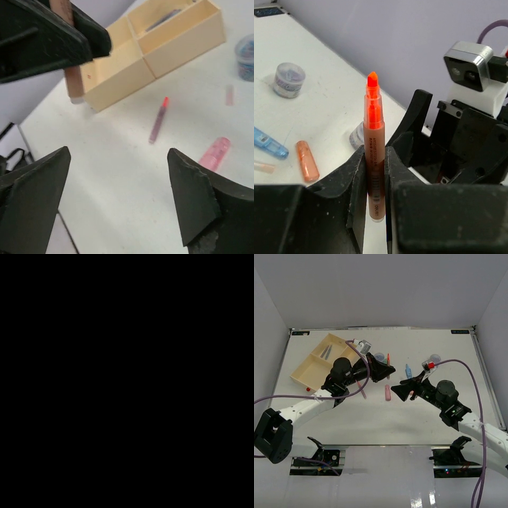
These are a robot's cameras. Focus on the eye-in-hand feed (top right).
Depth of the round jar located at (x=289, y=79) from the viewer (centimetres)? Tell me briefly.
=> Close to 43.6 cm.
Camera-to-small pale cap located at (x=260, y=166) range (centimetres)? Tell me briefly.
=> It's 35.5 cm away.
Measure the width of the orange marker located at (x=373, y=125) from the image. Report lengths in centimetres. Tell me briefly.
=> Just about 1.1 cm.
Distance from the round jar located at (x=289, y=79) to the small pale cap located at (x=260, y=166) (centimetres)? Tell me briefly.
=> About 18.6 cm apart.
